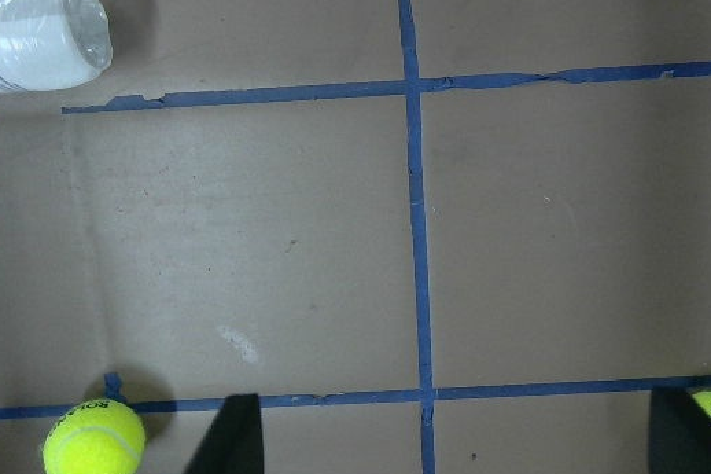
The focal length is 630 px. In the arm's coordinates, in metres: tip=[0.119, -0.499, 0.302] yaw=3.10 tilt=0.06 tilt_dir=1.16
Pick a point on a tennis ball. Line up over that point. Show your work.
Tennis ball: pixel (94, 447)
Going straight down, the gripper lands at: (430, 193)
Offset right in the image: about -0.238 m
Offset up in the image: about -0.168 m
Image right, in the arm's axes = (cos(yaw), sin(yaw)) = (cos(3.10), sin(3.10)) = (-0.999, 0.042)
Image up, in the arm's axes = (-sin(yaw), cos(yaw)) = (-0.042, -0.999)
Move = offset right * image right + offset up * image up = -0.238 * (-0.999, 0.042) + (-0.168) * (-0.042, -0.999) = (0.245, 0.158) m
Goal = tip + move = (0.119, -0.499) + (0.245, 0.158) = (0.364, -0.341) m
Distance to move = sqrt(0.245^2 + 0.158^2) = 0.292 m
Lined up to begin with (within 0.02 m)? 0.292 >= 0.02, so no
